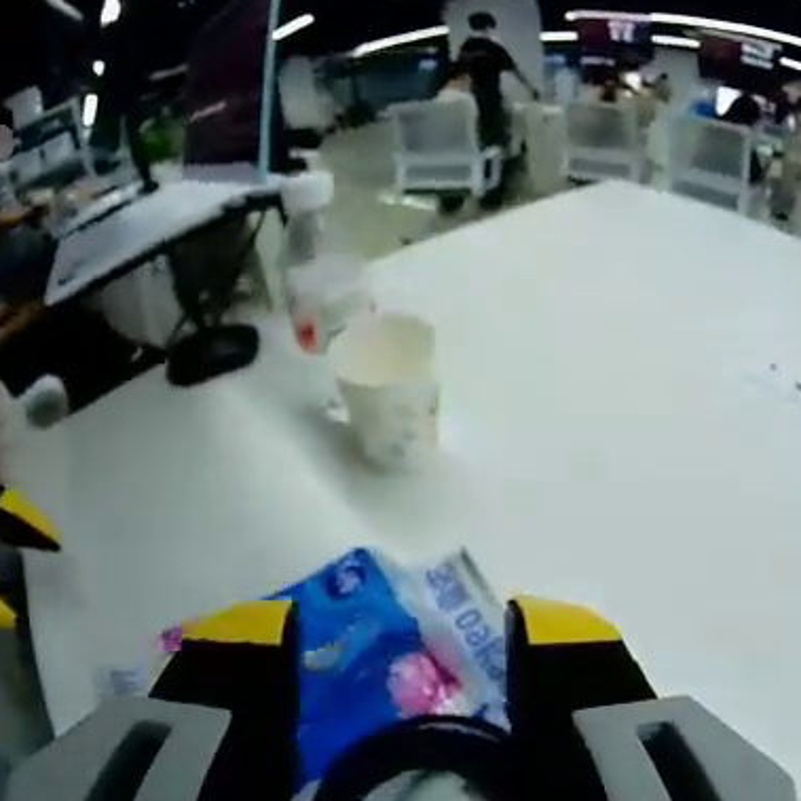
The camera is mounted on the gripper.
Check the length of the paper cup located at (379,356). I need it in mm.
=> 97 millimetres.
Not the length, the width: how wide is the paper cup located at (379,356), in mm?
=> 54 millimetres.
what depth is the paper cup located at (379,356) at
I need it in mm.
=> 260 millimetres.
